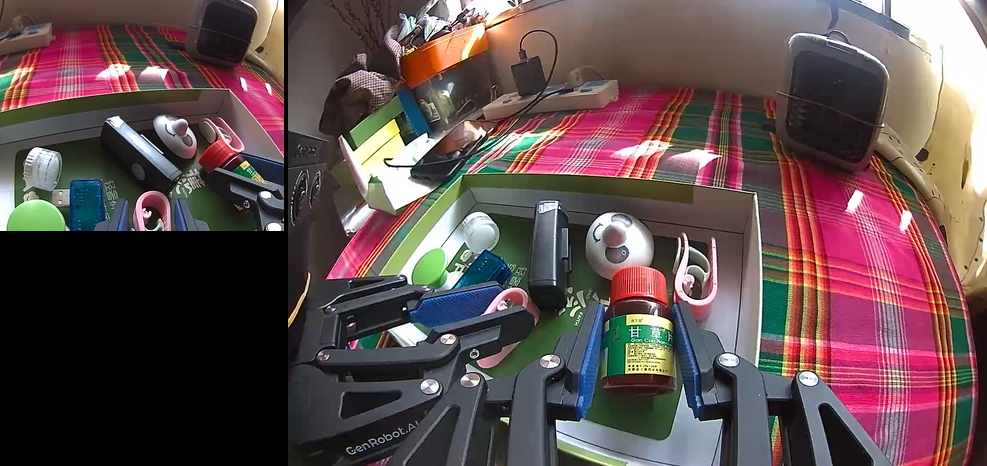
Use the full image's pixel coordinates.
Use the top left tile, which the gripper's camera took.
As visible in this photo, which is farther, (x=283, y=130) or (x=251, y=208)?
(x=283, y=130)

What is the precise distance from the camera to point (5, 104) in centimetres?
18.7

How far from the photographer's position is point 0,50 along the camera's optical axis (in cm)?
27.7

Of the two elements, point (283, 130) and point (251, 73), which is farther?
point (251, 73)

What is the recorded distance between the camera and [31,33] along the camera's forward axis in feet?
0.965

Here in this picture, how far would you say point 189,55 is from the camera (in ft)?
1.171

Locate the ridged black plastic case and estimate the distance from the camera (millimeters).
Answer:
(137, 156), 130 millimeters

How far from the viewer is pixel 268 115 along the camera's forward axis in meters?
0.256

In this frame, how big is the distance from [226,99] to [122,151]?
13.2 centimetres

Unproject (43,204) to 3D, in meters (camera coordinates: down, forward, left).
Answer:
(0.044, 0.089, 0.052)

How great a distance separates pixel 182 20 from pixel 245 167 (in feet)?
1.446

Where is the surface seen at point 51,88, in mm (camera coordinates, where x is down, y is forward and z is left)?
(-35, 217, 105)

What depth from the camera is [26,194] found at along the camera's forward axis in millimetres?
119

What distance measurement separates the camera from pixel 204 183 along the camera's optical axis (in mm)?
150

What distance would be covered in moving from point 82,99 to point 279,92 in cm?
37.3

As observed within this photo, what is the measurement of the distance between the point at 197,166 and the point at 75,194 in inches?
4.02

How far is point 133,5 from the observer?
0.423 metres

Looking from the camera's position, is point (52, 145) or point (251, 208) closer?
point (251, 208)
